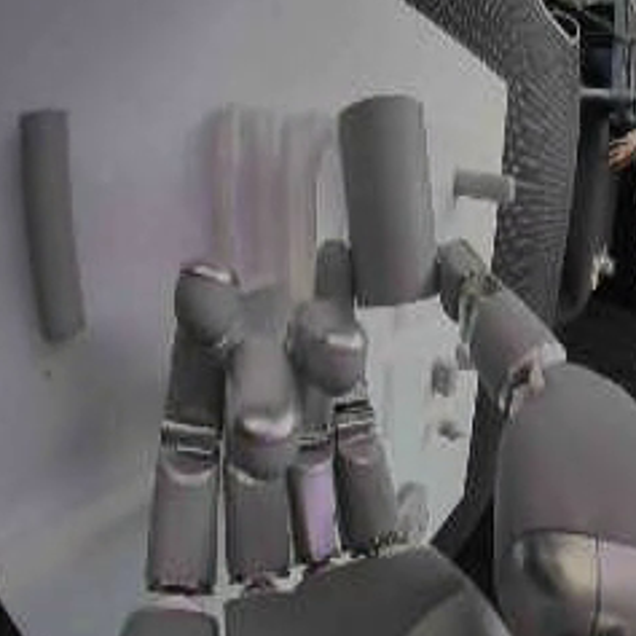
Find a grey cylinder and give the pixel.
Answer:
[387,194]

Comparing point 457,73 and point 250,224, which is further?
point 457,73

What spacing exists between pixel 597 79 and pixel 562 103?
75.1cm

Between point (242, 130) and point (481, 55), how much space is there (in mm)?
228

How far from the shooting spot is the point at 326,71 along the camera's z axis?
0.152m

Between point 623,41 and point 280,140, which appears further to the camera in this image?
point 623,41

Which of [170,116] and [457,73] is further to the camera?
[457,73]

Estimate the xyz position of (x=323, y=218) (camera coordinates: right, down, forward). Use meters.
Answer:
(0.002, -0.035, 0.158)

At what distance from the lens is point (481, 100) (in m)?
0.249

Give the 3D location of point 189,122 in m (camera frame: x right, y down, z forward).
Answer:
(-0.048, -0.055, 0.121)

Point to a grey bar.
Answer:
[49,224]

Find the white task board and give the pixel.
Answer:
[71, 22]

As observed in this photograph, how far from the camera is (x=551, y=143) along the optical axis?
402 mm

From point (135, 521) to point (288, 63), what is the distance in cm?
16.1

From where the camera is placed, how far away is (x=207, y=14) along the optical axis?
4.50 inches

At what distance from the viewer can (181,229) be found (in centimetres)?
12.8

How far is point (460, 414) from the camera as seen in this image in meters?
0.338

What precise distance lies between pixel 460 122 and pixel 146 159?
211 millimetres

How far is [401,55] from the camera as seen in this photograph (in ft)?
0.592

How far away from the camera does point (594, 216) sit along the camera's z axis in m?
0.996
